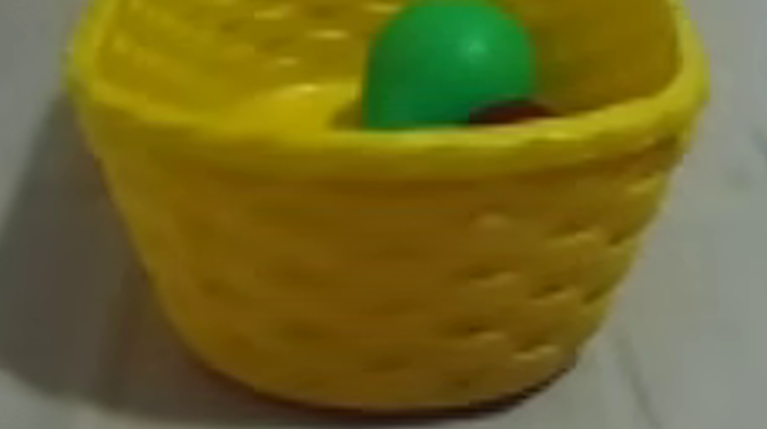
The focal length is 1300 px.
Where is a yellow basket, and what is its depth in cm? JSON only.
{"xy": [390, 263], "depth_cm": 35.5}
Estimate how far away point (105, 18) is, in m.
0.40
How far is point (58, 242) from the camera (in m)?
0.48
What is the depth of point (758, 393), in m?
0.40
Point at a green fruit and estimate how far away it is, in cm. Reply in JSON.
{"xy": [453, 48], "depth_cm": 46.9}
